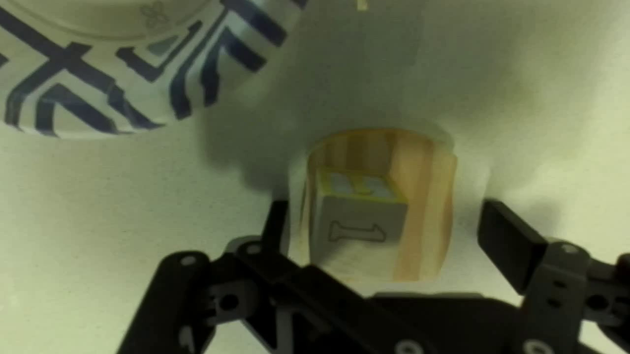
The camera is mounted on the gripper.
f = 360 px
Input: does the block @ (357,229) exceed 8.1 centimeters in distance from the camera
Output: Yes.
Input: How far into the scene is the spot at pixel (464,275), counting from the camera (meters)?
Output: 0.174 meters.
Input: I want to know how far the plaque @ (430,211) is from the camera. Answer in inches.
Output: 6.0 inches.
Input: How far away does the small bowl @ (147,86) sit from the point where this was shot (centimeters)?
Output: 10.6 centimeters.
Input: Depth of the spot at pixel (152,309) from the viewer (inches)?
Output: 3.4 inches.
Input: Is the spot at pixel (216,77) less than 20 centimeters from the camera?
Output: Yes.
